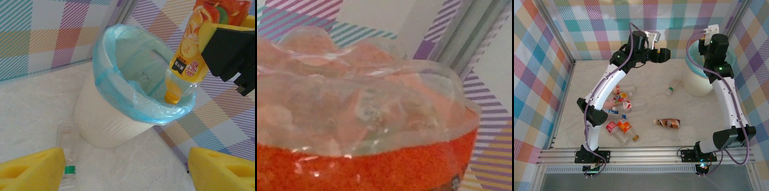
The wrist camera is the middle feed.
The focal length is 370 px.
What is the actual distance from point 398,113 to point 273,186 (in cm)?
2.5

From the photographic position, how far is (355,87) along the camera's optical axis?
0.069 meters

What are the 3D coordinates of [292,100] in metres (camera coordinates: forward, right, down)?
(0.063, -0.016, 0.001)

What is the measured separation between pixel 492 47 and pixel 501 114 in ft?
0.273

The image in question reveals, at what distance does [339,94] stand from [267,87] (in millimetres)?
13

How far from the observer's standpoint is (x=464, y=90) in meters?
0.507

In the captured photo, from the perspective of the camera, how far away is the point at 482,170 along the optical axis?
1.542ft

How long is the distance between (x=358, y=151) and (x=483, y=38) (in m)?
0.453

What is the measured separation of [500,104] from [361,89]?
412 millimetres

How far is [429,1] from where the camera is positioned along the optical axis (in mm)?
465

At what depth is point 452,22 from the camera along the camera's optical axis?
0.492 m

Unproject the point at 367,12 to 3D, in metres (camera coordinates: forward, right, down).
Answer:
(0.447, -0.021, -0.101)

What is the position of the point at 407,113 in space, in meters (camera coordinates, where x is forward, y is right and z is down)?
(0.066, 0.004, 0.003)

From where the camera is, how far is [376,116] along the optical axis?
6.3 cm

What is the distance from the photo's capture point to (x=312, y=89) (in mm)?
67

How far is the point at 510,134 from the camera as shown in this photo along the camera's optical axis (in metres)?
0.442

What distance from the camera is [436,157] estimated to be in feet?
0.207
